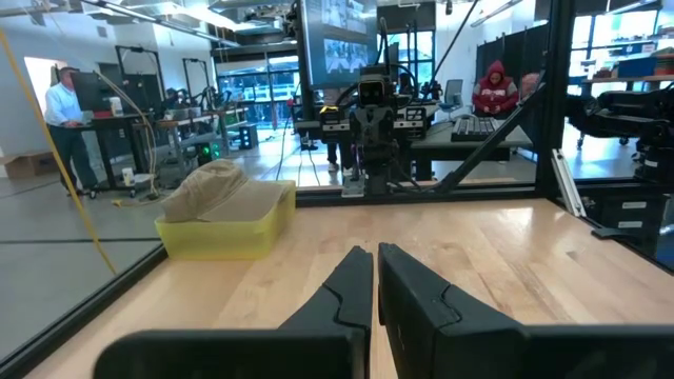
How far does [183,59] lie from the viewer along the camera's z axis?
506.2cm

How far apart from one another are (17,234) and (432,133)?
153.59 inches

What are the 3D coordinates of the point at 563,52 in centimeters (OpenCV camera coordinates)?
(42.7, -26.9, 64.3)

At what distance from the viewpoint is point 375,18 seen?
5.296 ft

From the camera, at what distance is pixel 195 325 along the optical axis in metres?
0.392

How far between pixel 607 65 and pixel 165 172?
235.24 inches

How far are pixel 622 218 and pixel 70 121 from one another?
4852 millimetres

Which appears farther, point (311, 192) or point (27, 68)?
point (27, 68)

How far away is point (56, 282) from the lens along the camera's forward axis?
2257 millimetres

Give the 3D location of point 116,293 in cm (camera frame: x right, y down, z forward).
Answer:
(-30.2, 13.6, 45.6)

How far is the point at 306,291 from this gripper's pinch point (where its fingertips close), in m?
0.360

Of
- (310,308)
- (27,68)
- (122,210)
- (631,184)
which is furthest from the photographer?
(27,68)

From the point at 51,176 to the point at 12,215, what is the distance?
1.696 m

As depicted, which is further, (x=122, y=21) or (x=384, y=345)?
(x=122, y=21)

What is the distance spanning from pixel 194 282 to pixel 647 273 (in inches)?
23.86

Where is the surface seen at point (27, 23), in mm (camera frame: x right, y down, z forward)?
(-3916, -2126, 4249)

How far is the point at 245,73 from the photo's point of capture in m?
5.021

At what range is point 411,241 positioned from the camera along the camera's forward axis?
0.573 metres

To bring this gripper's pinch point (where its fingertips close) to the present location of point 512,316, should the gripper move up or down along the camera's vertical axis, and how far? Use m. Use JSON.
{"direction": "down", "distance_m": 0.117}

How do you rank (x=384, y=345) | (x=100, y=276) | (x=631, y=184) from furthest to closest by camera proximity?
(x=100, y=276)
(x=631, y=184)
(x=384, y=345)

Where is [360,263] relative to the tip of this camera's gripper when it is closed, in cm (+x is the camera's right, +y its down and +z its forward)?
(-0.5, -0.1, -2.1)

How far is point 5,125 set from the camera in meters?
4.715

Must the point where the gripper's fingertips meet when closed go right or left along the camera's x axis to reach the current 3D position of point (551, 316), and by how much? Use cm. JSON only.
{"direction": "right", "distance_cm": 22.0}

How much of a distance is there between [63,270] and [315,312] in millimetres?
3146

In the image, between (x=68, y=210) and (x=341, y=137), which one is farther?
(x=68, y=210)

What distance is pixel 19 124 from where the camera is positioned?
15.867ft

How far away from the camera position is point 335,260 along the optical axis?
0.525 meters
